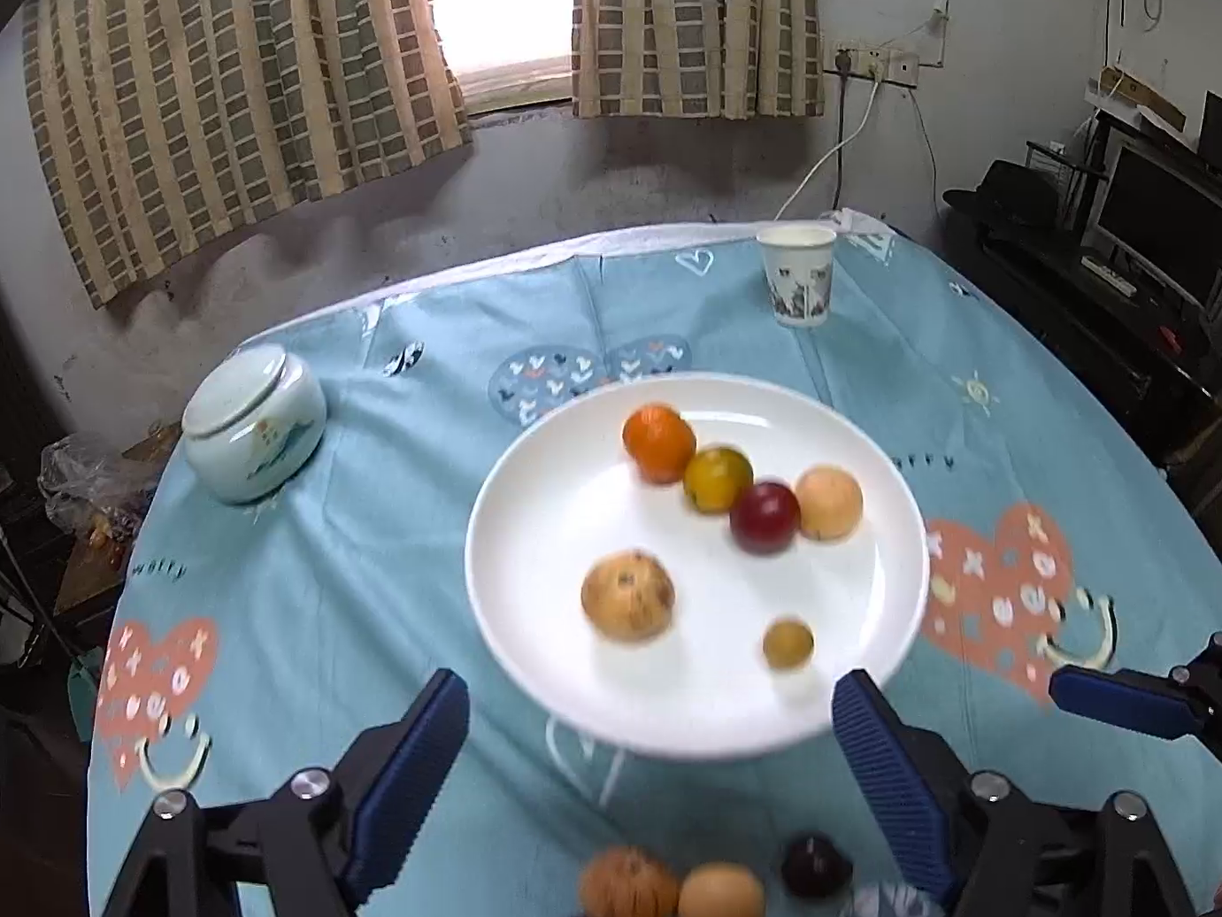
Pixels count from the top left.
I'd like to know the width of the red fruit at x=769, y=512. ~3.8 cm
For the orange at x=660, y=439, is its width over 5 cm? nope
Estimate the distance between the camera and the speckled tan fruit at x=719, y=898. ~17.7 cm
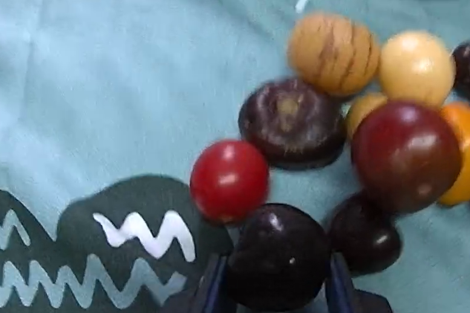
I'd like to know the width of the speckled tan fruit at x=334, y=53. ~4.0 cm
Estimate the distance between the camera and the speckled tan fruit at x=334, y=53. ~14.6 cm
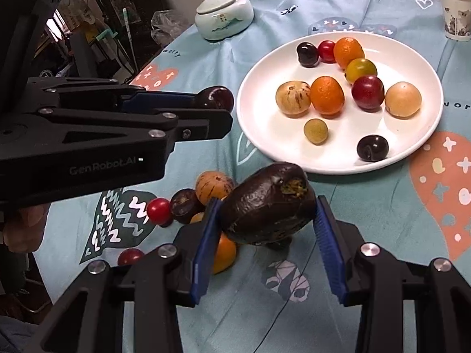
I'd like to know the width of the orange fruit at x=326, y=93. ~3.8 cm
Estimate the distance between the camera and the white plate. ~29.1 cm
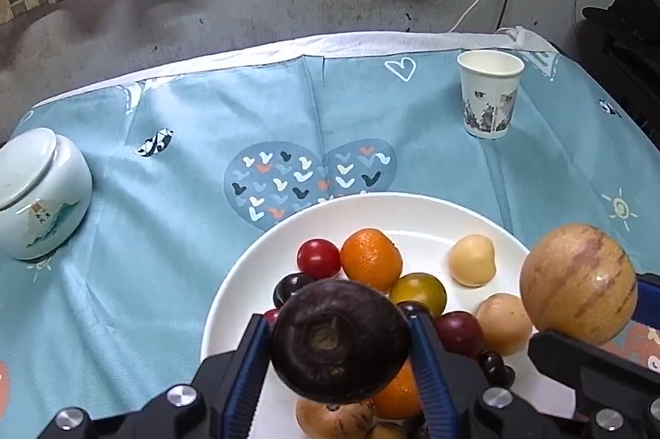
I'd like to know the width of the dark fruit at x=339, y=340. ~4.0 cm
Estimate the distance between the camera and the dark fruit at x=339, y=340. ~11.0 cm
